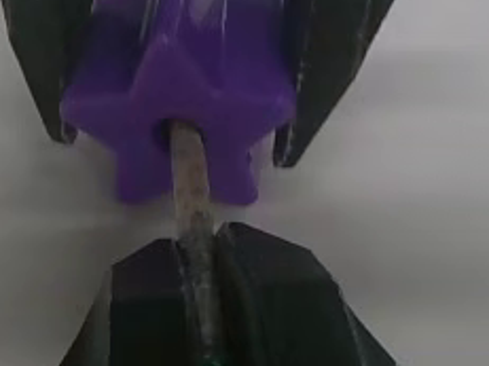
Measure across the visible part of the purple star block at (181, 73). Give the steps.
Real span ~ 3.1 cm
Edge pixels: (88, 42), (293, 111)
Span in the image = sqrt((293 - 88)**2 + (111 - 42)**2) = 216 px
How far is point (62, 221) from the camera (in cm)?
12.7
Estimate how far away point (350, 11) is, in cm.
10.4
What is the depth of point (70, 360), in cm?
7.5
